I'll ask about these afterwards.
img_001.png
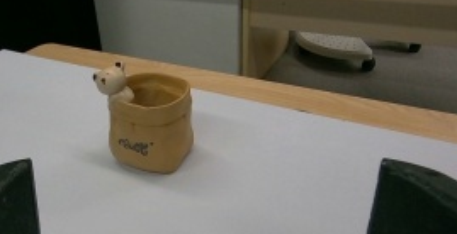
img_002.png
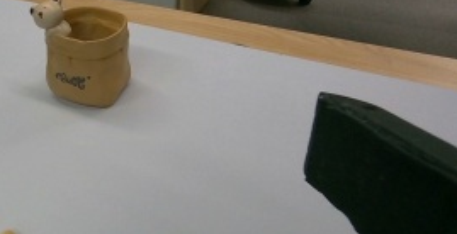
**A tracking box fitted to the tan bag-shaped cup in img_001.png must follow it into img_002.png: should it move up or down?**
up

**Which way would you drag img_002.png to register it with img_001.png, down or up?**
down

